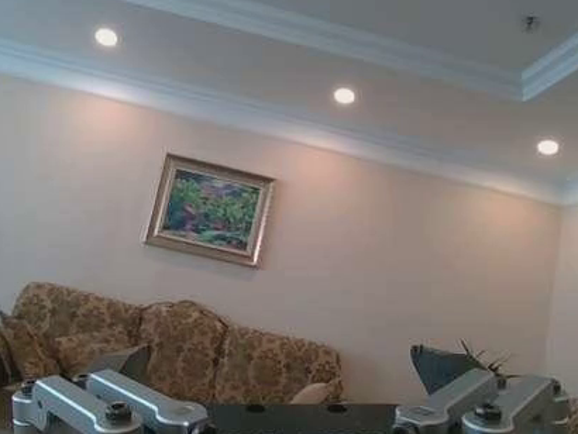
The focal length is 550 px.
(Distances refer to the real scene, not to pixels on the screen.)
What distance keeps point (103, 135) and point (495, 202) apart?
2753mm

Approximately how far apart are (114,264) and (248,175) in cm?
104.8

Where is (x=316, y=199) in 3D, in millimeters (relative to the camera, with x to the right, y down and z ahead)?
(180, -117, 3770)

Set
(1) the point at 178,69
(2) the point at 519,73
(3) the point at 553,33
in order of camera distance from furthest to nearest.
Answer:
1. (1) the point at 178,69
2. (2) the point at 519,73
3. (3) the point at 553,33

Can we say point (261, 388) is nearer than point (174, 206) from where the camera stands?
Yes

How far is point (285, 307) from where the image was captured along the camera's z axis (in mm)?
3606

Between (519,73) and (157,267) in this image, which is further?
(157,267)

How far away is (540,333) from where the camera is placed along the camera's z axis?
12.758 feet

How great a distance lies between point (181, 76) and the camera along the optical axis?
11.757 ft

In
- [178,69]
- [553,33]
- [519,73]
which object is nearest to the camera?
[553,33]

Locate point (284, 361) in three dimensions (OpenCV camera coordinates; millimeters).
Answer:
(-33, 853, 3233)

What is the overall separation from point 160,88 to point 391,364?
2.403m

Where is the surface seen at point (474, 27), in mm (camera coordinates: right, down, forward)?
(875, -899, 2679)

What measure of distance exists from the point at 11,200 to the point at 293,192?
5.999ft

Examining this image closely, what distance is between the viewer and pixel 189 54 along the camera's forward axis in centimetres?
323.4

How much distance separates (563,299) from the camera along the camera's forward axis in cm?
383.8

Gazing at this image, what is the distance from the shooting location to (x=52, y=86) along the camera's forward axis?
3.576 m

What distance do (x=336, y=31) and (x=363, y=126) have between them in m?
1.025

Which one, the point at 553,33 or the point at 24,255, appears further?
the point at 24,255

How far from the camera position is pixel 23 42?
11.522ft

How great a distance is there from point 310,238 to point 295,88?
0.991 metres

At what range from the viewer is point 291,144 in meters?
3.805

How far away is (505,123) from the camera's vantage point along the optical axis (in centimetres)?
338.2
